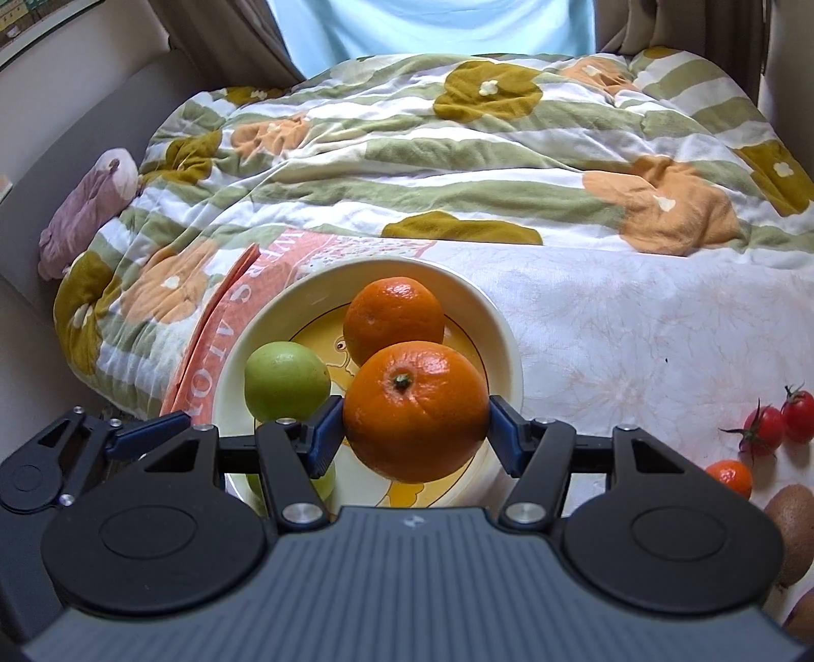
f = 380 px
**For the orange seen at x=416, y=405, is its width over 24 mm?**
yep

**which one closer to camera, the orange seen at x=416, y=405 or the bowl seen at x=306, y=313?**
It looks like the orange is nearer.

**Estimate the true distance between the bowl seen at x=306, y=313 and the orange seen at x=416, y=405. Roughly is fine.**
My estimate is 7 in.

